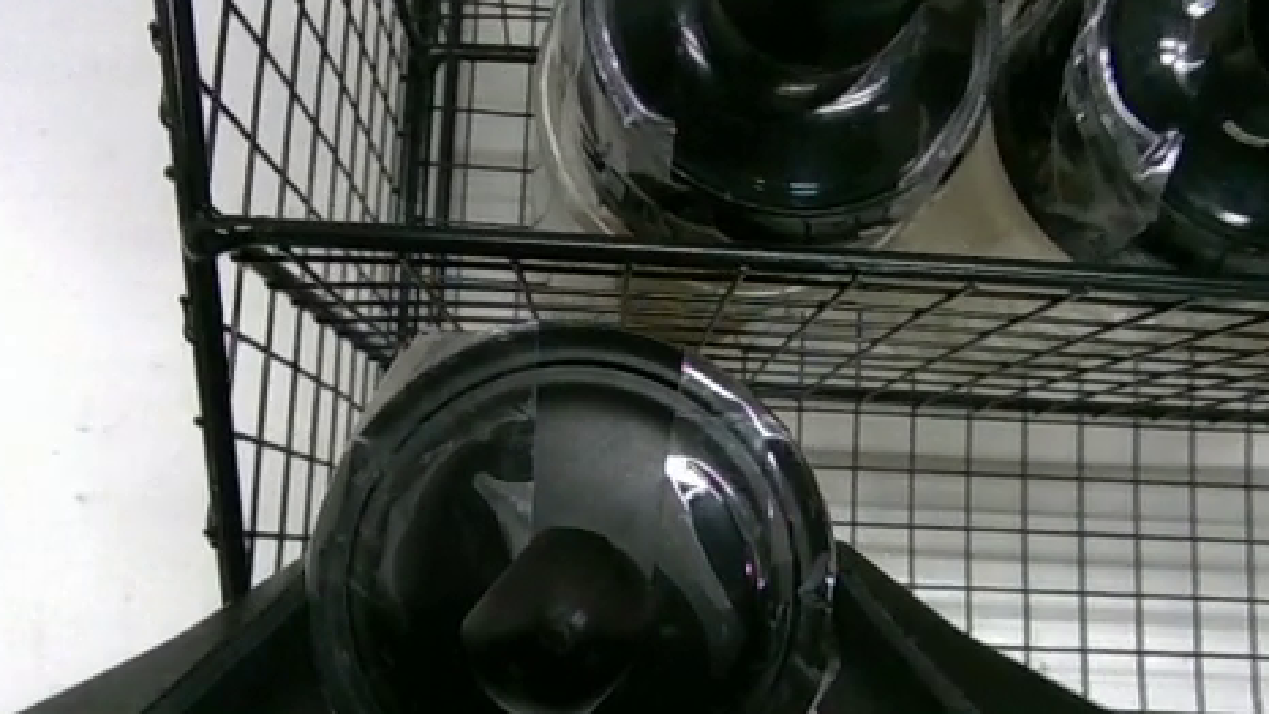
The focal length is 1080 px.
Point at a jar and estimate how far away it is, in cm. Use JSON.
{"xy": [565, 560], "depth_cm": 10.9}
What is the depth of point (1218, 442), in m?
0.277
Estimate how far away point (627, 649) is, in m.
0.113
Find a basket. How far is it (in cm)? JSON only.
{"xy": [211, 233], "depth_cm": 12.1}
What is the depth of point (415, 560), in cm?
11.8
